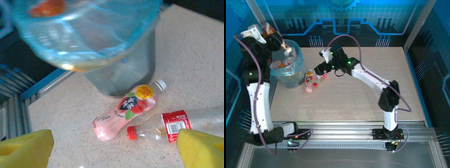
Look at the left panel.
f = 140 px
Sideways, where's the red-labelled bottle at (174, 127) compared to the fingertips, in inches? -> 4.7 in right, approximately.
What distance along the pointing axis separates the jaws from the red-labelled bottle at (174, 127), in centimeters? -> Around 13.6 cm to go.
